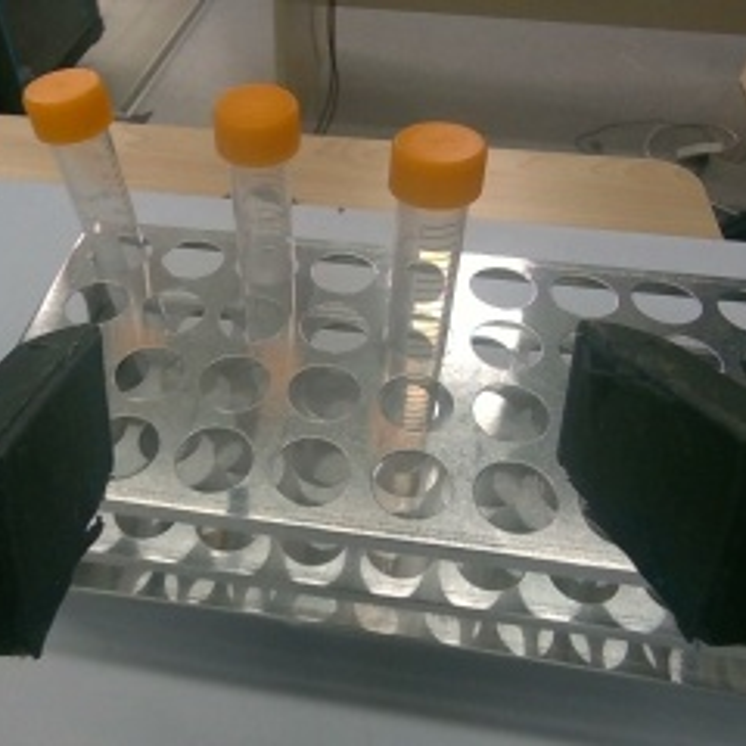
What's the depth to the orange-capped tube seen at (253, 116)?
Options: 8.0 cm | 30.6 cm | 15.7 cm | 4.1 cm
15.7 cm

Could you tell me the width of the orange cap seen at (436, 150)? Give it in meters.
0.020 m

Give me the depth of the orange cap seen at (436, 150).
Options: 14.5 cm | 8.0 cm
14.5 cm

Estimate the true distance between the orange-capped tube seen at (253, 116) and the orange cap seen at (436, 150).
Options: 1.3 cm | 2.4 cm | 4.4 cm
4.4 cm

